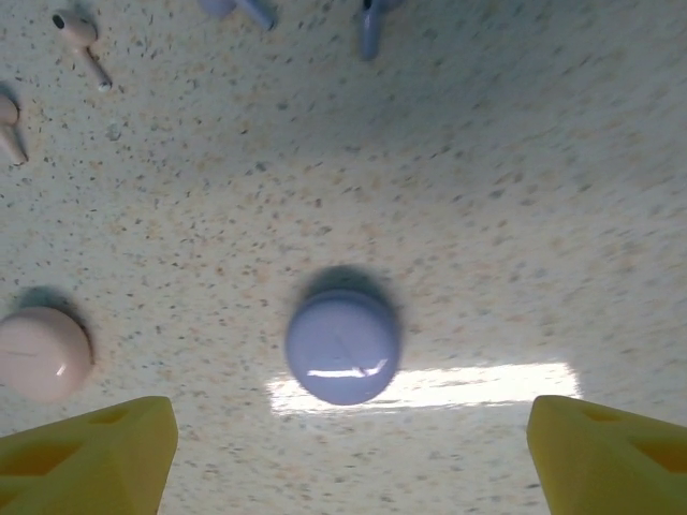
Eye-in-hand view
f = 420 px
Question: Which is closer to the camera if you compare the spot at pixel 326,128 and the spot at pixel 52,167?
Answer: the spot at pixel 326,128

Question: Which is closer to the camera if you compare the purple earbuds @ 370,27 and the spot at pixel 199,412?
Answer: the purple earbuds @ 370,27

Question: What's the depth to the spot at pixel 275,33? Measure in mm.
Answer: around 168 millimetres

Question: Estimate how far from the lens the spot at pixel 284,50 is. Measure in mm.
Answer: around 168 millimetres

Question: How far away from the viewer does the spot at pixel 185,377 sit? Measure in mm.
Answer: around 209 millimetres

